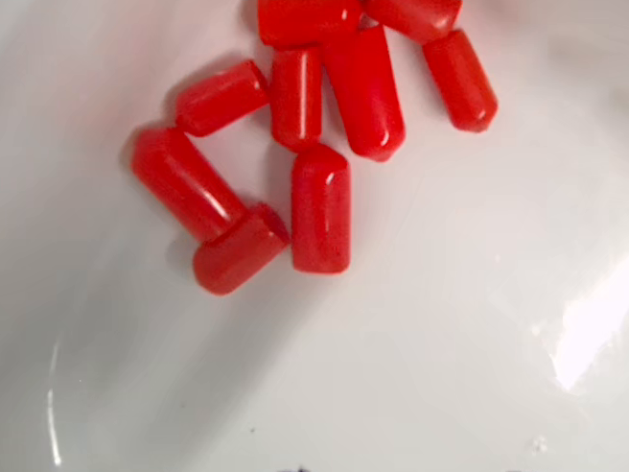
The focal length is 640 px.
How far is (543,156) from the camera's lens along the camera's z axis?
129 millimetres

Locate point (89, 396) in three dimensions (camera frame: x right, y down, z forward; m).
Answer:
(-0.047, 0.032, 0.155)

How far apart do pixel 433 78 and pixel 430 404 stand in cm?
7.0

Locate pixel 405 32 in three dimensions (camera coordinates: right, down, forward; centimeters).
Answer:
(1.8, -3.7, 12.0)

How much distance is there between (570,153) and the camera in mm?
128

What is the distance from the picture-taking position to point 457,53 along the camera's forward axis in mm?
119

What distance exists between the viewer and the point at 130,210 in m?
0.140

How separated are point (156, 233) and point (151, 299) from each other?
14 millimetres

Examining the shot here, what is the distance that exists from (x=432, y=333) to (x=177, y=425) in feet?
0.198

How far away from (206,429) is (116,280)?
3.8 centimetres

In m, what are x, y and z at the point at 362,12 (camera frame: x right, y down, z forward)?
(0.010, -0.041, 0.121)

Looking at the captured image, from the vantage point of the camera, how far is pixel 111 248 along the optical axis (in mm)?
144

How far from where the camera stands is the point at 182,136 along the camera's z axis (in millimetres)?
131

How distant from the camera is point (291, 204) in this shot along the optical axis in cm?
13.3

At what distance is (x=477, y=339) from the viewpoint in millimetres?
143

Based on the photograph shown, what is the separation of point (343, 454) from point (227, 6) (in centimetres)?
9.6

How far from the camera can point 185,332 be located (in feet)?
0.489
